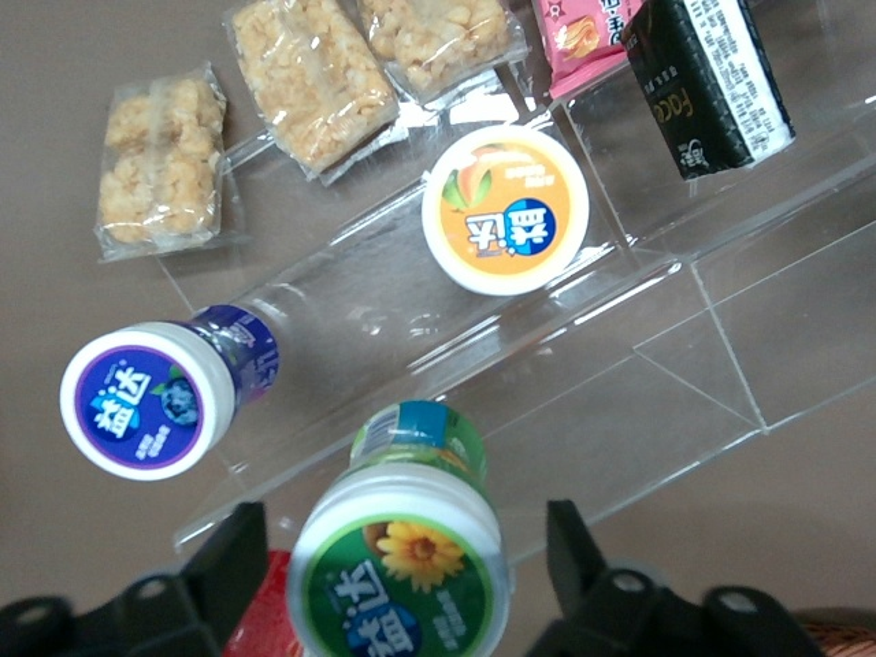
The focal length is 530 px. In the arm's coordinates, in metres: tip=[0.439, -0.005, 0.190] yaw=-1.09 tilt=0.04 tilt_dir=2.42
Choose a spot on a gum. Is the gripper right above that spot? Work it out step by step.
Gum: at (401, 572)
Going straight down, the gripper lands at: (410, 510)
Offset right in the image ≈ 0.000 m
Offset up in the image ≈ 0.001 m
Image right, in the arm's axes = (cos(yaw), sin(yaw)) = (cos(-1.09), sin(-1.09)) = (0.462, -0.887)
Image up, in the arm's axes = (-sin(yaw), cos(yaw)) = (0.887, 0.462)
Move = offset right × image right + offset up × image up = 0.000 × (0.462, -0.887) + 0.001 × (0.887, 0.462) = (0.001, 0.000) m
Goal = tip + move = (0.439, -0.005) + (0.001, 0.000) = (0.440, -0.005) m
Distance to move = √(0.001² + 0.000²) = 0.001 m
Lined up (within 0.02 m)? 0.001 < 0.02, so yes
